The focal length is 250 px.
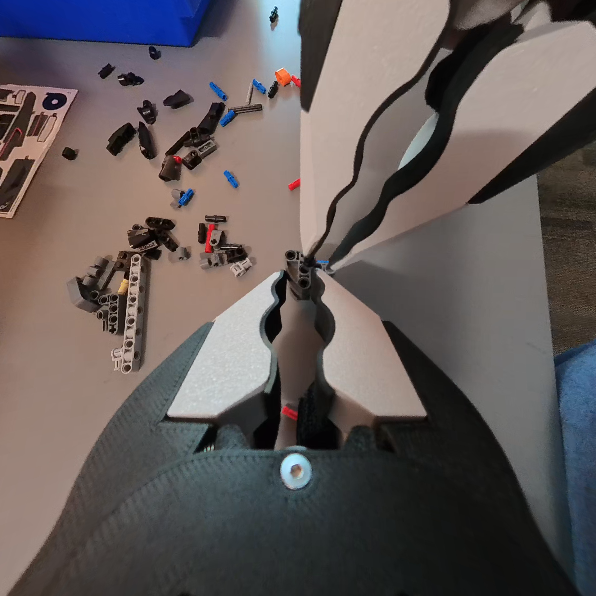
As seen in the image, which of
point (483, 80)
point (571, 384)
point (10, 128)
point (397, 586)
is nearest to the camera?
point (397, 586)

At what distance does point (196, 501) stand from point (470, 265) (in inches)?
7.95

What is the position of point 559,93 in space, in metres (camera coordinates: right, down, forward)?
(0.065, -0.051, 0.062)

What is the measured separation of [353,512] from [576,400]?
180 mm

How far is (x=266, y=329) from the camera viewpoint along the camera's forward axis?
0.321 ft

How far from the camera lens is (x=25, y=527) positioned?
152 mm

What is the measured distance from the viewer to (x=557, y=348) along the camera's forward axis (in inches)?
41.02

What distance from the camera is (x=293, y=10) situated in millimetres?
266

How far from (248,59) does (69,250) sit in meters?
0.25

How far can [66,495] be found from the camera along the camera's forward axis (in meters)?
0.16

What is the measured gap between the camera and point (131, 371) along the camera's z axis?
6.59 inches

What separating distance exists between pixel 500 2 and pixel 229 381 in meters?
0.13

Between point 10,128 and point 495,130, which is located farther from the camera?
point 10,128

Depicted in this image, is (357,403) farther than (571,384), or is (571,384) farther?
(571,384)

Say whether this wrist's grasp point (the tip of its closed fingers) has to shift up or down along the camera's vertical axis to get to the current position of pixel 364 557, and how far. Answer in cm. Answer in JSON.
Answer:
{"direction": "down", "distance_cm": 5.6}

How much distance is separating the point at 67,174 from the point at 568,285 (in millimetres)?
1672

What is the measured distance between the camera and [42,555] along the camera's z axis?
42 millimetres

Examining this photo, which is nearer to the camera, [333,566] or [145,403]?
[333,566]

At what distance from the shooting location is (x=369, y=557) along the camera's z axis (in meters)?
0.04

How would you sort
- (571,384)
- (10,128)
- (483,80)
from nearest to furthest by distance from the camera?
(483,80) < (571,384) < (10,128)

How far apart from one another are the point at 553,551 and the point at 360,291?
0.17 meters

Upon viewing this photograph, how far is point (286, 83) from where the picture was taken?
0.23 metres

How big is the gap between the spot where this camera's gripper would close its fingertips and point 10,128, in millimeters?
338

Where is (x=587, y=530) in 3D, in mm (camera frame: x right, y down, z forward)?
(144, 116, 124)

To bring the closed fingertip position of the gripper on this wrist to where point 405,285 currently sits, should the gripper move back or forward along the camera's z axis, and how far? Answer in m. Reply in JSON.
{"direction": "forward", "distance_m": 0.025}

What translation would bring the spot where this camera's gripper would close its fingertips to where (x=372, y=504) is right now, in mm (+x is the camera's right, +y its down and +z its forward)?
(13, 52, -107)

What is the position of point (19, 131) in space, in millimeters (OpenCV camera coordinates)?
(-274, -164, 246)
